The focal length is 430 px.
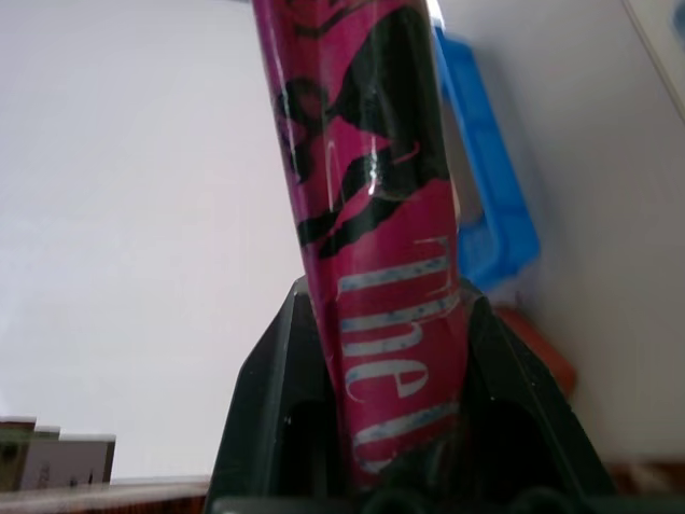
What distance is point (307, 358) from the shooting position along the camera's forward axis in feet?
0.21

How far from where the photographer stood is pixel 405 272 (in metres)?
0.06

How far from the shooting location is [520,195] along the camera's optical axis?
419 millimetres

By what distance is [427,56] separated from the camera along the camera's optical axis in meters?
0.06

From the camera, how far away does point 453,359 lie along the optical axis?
0.06 metres

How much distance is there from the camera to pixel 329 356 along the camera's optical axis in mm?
61

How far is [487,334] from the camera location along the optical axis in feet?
0.23

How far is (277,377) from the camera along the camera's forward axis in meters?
0.06

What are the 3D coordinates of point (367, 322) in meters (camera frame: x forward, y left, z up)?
(0.057, -0.003, -0.009)

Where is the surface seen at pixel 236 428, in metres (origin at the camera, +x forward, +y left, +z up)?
(0.057, 0.014, -0.023)

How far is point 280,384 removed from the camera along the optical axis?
6.1 cm

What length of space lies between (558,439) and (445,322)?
0.02m

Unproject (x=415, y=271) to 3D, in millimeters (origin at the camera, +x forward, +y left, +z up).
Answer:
(56, -9, -2)

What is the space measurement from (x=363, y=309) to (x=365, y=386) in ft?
0.04
